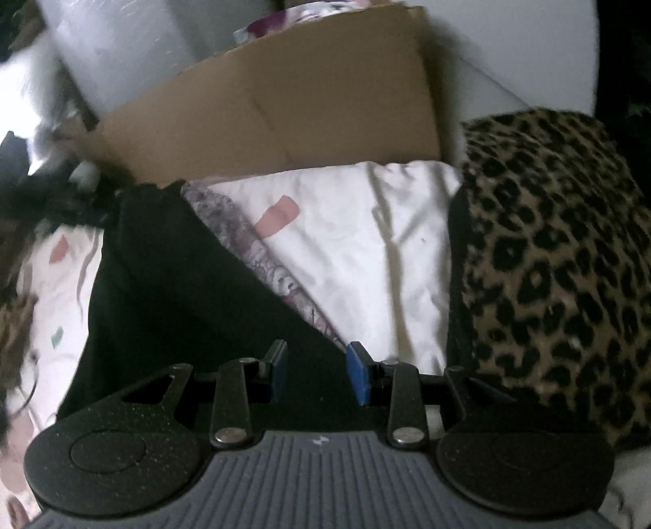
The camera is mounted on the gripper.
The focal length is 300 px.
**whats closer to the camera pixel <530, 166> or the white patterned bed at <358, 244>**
pixel <530, 166>

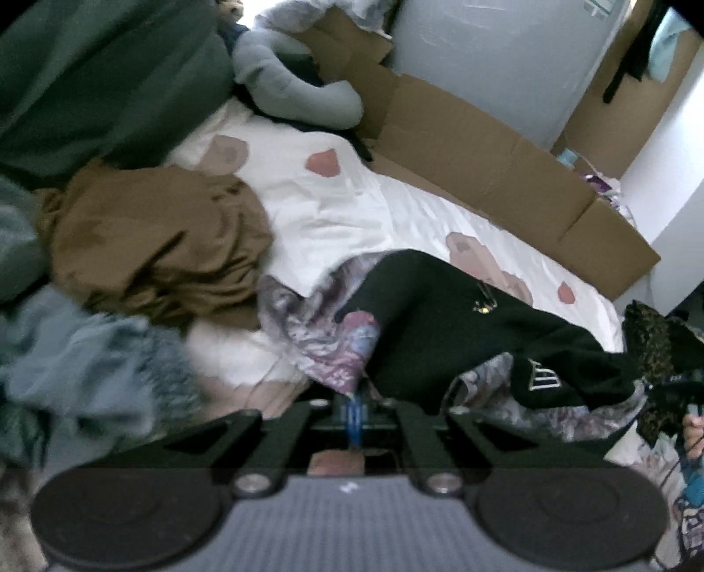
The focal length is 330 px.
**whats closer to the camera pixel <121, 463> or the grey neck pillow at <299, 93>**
pixel <121, 463>

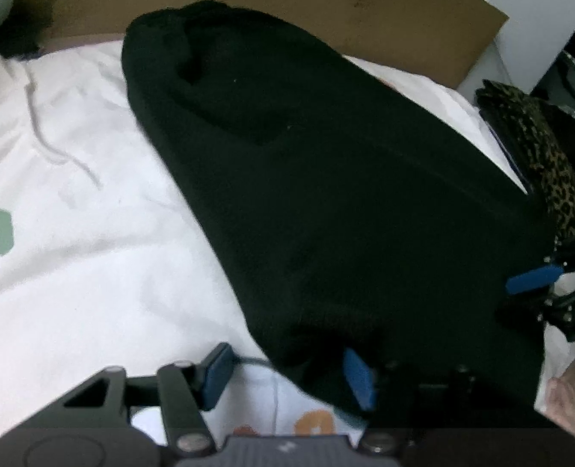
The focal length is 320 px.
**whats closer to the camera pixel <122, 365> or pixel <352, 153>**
pixel <122, 365>

